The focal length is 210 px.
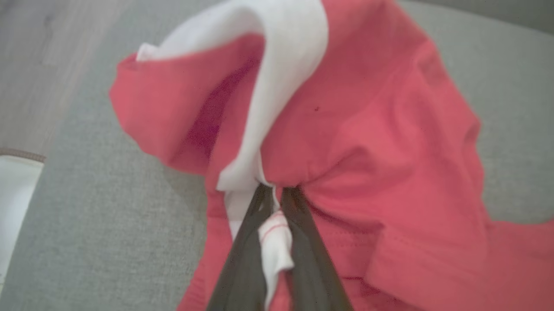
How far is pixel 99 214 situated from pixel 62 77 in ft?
2.23

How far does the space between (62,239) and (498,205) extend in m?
0.26

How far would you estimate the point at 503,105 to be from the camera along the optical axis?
0.464ft

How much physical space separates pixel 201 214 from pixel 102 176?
0.221ft

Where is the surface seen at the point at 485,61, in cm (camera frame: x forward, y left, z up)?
(15.5, -16.2, 8.0)

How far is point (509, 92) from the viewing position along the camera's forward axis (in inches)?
5.73

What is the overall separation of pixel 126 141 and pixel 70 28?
30.46 inches

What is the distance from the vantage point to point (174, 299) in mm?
105

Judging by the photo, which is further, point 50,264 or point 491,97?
point 491,97

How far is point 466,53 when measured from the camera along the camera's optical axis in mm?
157

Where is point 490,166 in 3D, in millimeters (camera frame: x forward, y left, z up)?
(126, -133, -1)

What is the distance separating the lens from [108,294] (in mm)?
106

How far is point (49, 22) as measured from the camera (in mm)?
574

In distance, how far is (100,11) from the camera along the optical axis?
23.60 inches

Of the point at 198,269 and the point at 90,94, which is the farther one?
the point at 90,94

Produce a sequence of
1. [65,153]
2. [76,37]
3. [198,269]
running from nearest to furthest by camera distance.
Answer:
[198,269], [65,153], [76,37]

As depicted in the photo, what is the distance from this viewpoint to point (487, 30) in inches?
6.72

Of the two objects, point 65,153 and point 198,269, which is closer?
point 198,269

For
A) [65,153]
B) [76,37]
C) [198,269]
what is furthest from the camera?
[76,37]

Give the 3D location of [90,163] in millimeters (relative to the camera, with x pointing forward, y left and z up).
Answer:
(128, 116, 1)

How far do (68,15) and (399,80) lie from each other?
92.4 cm

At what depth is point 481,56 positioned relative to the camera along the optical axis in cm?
15.7

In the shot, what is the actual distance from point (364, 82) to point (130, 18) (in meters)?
0.19
